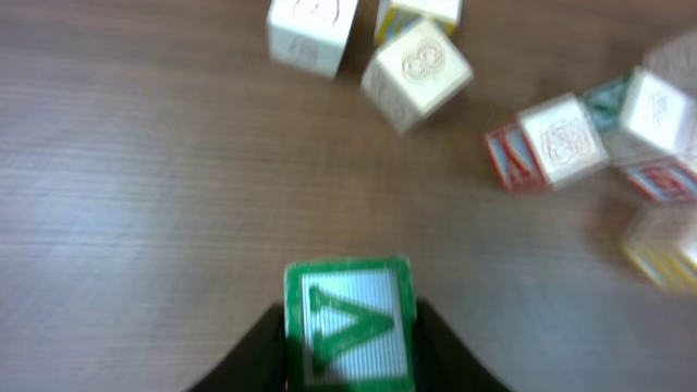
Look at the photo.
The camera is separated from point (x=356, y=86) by 16.0 cm.
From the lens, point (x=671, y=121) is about 15.5 cm away.
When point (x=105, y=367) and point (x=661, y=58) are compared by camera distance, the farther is point (x=661, y=58).
